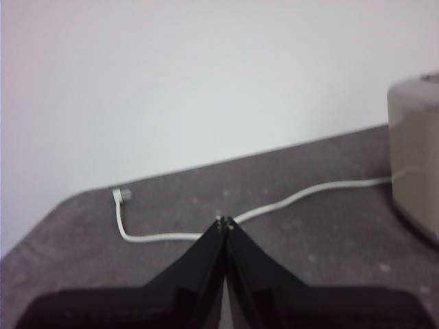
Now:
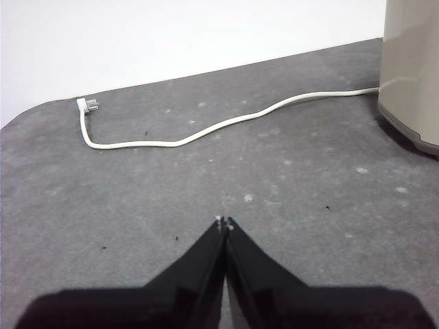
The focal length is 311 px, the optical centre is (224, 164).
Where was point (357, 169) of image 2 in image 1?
[380, 266]
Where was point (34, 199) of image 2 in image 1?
hidden
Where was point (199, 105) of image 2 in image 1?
[224, 194]
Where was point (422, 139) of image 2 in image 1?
[438, 237]
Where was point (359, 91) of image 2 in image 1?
[374, 181]
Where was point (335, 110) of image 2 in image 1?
[353, 201]
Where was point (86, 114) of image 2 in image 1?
[121, 204]
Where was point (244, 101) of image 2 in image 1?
[266, 191]
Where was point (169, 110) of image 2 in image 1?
[196, 200]
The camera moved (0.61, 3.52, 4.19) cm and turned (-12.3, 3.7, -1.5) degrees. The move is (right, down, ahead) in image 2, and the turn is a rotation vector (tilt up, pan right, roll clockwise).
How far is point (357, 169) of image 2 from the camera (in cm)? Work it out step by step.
Match in image 1: (380, 266)
Lens distortion: small
With the camera's turn undone = (380, 266) rotated by (12.3, -3.7, 1.5) degrees = (348, 198)
Shift in y = 198 - 169 = 29 px
Pixels from centre = 198 - 164 = 34 px
Depth = (focal length * move down - pixels from centre * move ahead) / shift = (311 * 3.52 - 34 * 4.19) / 29 = (1094.72 - 142.46) / 29 = 952.26 / 29 = 32.8 cm
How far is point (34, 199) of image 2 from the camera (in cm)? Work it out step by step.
Match in image 1: hidden, so can't triangulate
Depth ~ 40.0 cm
